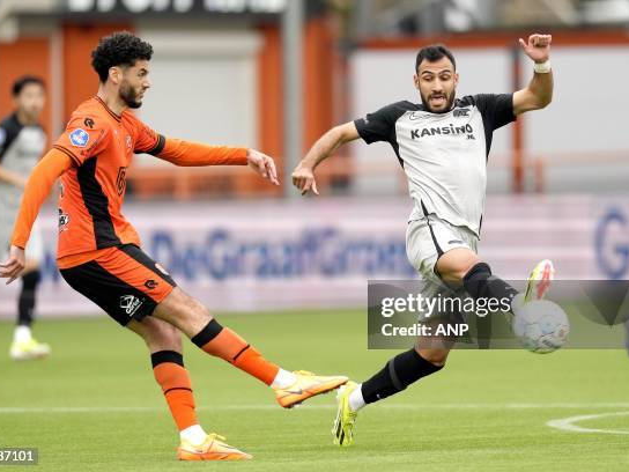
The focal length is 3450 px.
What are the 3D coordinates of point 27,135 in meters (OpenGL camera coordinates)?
(-2.64, 0.92, -31.68)

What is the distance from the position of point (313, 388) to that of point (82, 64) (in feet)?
143

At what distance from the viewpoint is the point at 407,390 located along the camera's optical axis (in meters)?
26.5

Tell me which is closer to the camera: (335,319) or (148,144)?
(148,144)

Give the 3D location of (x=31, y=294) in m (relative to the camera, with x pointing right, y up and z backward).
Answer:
(-2.59, -0.53, -31.57)

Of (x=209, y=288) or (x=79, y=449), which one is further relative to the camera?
(x=209, y=288)

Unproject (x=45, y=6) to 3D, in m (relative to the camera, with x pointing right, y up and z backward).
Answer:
(-4.79, 4.09, -61.39)

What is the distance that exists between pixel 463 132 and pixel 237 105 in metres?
44.5

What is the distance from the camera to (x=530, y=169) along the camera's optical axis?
44946mm

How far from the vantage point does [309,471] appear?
17.2m

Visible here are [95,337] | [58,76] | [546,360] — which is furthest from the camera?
[58,76]

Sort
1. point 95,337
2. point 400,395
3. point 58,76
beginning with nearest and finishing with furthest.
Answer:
point 400,395, point 95,337, point 58,76

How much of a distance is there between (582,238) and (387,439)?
903 inches

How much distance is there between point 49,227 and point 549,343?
24.7 meters

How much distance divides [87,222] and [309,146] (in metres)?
41.8

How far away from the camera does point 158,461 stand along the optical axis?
18529mm

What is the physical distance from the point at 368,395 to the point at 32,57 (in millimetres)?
42929

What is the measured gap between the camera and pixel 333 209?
4288cm

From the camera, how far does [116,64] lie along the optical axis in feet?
62.1

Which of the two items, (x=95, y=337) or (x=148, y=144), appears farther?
(x=95, y=337)

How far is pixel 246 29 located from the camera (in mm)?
63559

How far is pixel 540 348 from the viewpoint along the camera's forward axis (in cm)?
1721

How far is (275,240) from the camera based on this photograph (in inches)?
1676
